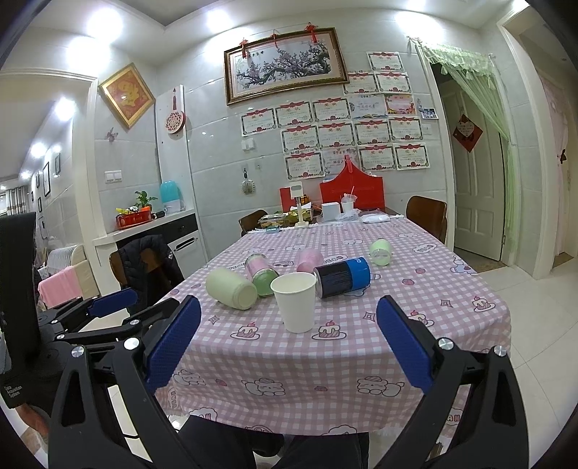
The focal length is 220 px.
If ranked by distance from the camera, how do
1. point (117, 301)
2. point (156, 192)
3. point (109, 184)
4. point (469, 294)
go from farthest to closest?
1. point (156, 192)
2. point (109, 184)
3. point (469, 294)
4. point (117, 301)

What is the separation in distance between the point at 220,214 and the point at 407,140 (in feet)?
5.264

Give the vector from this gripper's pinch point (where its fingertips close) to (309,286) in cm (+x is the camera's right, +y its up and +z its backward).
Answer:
(3.4, -4.6, -22.3)

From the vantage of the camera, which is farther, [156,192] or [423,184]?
[156,192]

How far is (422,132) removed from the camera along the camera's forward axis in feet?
4.397

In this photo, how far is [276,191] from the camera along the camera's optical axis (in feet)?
5.485

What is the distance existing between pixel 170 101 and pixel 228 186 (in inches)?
41.95

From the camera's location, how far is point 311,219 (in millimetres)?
1295

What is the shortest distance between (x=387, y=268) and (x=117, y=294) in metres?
0.554

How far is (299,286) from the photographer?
0.367 metres

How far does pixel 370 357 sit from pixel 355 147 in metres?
1.505

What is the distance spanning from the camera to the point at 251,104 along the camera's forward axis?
153.0cm

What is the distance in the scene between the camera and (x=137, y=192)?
4.827ft

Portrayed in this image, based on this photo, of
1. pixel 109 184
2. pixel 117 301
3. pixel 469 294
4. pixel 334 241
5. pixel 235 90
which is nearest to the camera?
pixel 117 301

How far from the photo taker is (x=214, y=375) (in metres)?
0.356

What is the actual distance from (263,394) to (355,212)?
0.971m

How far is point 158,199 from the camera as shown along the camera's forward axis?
5.572ft

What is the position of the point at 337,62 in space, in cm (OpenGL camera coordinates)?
(37.7, 132.9, -130.3)

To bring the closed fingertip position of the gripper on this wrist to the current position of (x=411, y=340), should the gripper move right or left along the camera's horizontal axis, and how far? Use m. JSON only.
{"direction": "right", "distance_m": 0.051}

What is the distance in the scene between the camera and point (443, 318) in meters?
0.292

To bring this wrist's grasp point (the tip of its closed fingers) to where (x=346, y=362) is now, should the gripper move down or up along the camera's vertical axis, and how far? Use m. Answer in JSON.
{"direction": "down", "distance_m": 0.152}

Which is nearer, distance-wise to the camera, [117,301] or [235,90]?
[117,301]

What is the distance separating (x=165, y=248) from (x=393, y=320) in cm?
138.6

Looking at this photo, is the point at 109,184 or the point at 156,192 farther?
the point at 156,192

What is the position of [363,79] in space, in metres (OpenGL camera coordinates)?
(0.570, 1.179, -1.323)

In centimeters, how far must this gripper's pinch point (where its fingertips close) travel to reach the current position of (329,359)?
22.3

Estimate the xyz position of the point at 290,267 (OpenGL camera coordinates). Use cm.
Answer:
(0.6, -9.4, -65.4)
